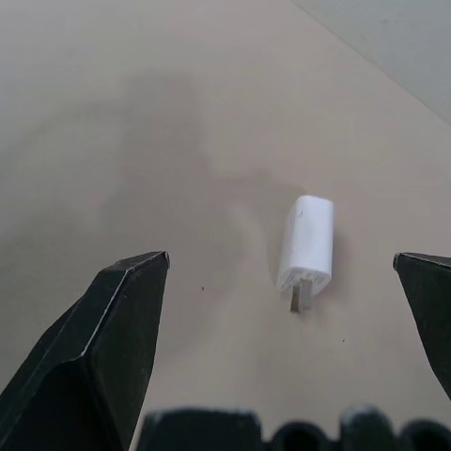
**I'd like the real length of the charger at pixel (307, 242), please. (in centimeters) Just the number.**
7.1

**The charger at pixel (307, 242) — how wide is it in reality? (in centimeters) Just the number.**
3.0

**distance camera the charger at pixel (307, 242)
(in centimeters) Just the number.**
21.2

